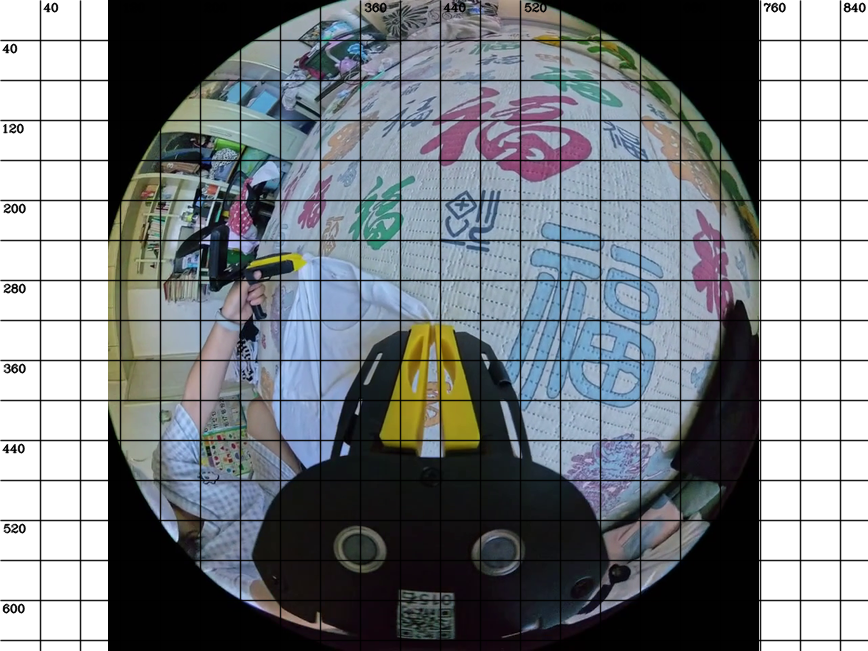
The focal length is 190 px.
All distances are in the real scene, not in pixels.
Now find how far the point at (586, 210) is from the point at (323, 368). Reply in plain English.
About 13.3 inches, straight-line.
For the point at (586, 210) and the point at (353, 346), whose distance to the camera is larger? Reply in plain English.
The point at (353, 346) sits farther back.
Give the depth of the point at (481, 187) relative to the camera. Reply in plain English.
I'd say 5.3 inches.
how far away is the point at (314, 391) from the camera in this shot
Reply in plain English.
It's 10.1 inches away.
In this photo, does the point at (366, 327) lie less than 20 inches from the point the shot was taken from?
yes
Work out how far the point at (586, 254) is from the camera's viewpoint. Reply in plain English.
Around 4.1 inches.
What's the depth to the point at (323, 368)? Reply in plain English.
Close to 9.4 inches.
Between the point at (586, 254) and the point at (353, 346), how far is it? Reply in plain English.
I get 9.3 inches.
